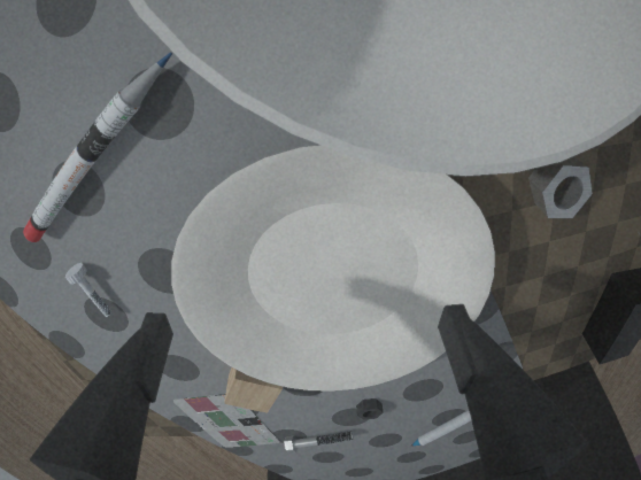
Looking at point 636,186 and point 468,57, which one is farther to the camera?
point 636,186

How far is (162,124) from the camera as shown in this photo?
0.132 metres

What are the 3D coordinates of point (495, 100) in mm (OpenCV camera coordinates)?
(54, -42, 101)

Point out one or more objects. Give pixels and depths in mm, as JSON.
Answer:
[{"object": "plate", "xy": [330, 269], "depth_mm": 170}, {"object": "block", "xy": [251, 392], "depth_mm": 198}, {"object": "pen", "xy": [91, 149], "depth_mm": 125}, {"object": "card", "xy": [226, 422], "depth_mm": 262}, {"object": "nut", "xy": [566, 194], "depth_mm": 149}, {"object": "bolt", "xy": [85, 284], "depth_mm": 169}]

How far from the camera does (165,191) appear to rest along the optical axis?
0.488ft

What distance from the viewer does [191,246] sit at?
5.63 inches

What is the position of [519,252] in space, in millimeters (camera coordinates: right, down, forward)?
(102, 6, 174)

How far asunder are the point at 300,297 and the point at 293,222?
1.71 inches

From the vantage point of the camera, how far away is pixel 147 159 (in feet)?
0.458

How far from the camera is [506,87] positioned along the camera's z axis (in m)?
0.102

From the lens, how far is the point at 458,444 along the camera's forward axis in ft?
1.017

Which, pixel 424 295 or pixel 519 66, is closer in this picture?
pixel 519 66

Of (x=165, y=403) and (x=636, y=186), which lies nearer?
(x=636, y=186)

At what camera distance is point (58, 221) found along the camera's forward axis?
0.505ft

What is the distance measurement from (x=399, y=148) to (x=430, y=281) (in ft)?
0.320

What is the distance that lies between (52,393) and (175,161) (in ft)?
6.377

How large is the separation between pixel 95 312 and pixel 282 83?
180 mm

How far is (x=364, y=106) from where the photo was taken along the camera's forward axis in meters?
0.097
